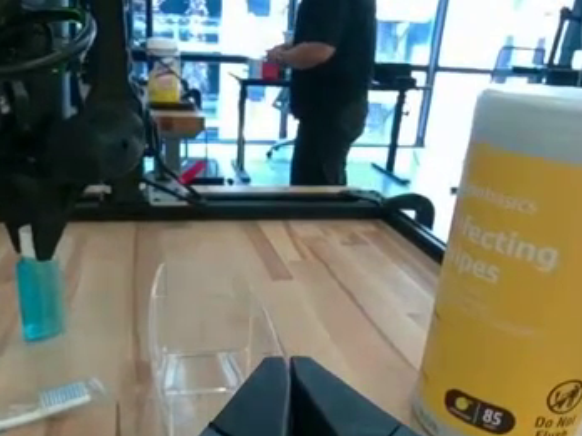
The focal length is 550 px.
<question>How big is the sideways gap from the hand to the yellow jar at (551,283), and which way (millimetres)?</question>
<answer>Right by 143 mm</answer>
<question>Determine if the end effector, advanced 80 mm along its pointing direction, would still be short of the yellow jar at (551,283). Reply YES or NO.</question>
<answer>YES</answer>
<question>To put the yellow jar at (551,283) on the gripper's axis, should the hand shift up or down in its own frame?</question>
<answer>Down</answer>
